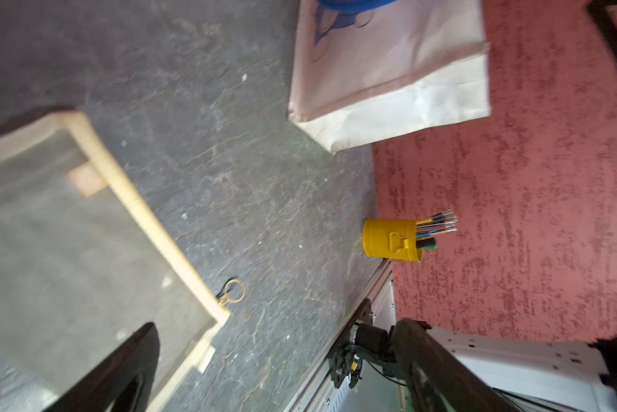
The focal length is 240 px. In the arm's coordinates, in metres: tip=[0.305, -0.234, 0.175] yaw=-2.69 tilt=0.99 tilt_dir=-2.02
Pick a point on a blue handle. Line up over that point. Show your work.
Blue handle: at (357, 5)
Where the gripper would land: (127, 272)
Error right in the image ≈ 0.187 m
Error up in the image ≈ 0.273 m
Image right, in the arm's axes = (cos(yaw), sin(yaw)) = (cos(-2.69), sin(-2.69)) = (-0.900, -0.436)
Image up, in the arm's axes = (-sin(yaw), cos(yaw)) = (0.436, -0.900)
Move = error right × image right + error up × image up = 0.187 × (-0.900, -0.436) + 0.273 × (0.436, -0.900) = (-0.049, -0.327) m
Goal = tip + move = (0.305, -0.234) + (-0.049, -0.327) = (0.256, -0.561) m
Length of the move = √((-0.049)² + (-0.327)²) = 0.331 m
Lined up before the move (within 0.02 m)? 0.331 ≥ 0.02, so no
